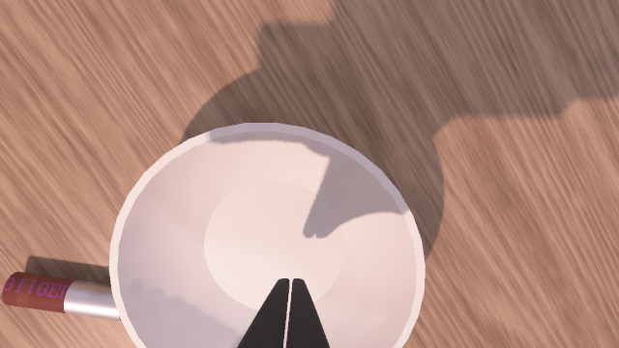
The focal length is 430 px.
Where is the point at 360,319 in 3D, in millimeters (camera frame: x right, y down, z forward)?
(21, 60, 178)

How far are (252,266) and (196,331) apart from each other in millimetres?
35

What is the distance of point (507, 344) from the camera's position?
197 millimetres

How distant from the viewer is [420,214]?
18.4cm

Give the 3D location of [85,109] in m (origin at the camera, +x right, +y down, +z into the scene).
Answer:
(-0.092, -0.026, 0.176)

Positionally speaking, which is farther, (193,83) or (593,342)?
(593,342)

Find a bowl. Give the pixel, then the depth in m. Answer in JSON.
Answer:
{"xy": [261, 232], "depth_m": 0.183}

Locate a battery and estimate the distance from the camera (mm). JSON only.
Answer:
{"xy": [60, 296], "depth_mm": 181}

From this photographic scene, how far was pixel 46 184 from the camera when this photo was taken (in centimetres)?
18.4

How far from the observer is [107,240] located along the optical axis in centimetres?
18.9

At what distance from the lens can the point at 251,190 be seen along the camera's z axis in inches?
7.04

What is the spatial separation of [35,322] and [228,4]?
0.552 feet

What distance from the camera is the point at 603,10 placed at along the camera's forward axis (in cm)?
16.5

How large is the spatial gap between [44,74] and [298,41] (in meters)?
0.104

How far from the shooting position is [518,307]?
0.633 feet

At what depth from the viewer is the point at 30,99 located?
0.176m

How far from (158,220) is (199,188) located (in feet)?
0.065

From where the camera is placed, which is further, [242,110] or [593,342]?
[593,342]
